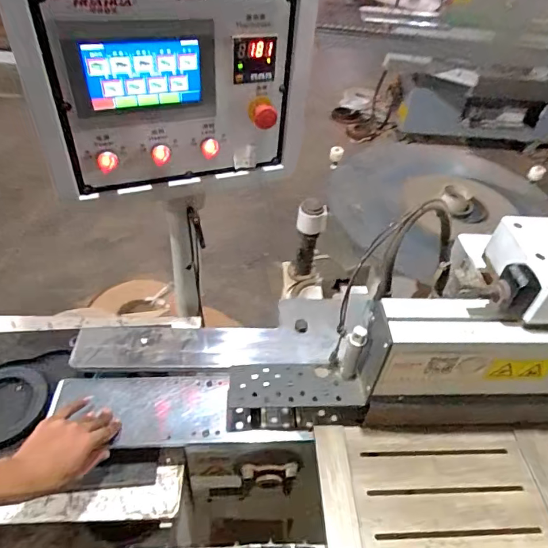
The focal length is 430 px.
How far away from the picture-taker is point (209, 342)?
849mm

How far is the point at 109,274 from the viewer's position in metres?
2.35

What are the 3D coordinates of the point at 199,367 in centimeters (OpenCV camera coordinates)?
(-13.8, 17.2, 82.0)

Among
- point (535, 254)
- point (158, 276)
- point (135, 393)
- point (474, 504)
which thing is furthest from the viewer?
point (158, 276)

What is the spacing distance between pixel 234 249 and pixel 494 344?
1.85 meters

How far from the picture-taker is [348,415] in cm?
76.7

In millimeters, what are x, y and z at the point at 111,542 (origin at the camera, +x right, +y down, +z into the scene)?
(-308, 509, 870)

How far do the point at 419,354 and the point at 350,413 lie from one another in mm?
199

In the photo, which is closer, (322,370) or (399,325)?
(399,325)

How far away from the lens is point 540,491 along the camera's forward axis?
718mm

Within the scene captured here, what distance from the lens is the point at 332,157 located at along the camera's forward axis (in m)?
1.36

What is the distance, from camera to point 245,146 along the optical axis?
2.411 ft

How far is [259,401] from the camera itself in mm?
727

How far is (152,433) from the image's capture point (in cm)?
74.6

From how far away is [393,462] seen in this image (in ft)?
2.40

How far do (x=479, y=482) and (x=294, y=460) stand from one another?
308mm

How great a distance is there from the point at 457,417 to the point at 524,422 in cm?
13.1

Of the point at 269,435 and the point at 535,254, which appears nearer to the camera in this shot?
the point at 535,254

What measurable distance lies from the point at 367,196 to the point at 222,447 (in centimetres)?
96.7

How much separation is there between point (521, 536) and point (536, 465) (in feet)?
0.42

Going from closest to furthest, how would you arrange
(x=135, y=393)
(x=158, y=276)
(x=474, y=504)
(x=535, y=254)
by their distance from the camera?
1. (x=535, y=254)
2. (x=474, y=504)
3. (x=135, y=393)
4. (x=158, y=276)

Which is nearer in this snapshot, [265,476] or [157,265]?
[265,476]

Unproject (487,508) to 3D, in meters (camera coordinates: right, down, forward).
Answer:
(0.333, 0.363, 0.692)
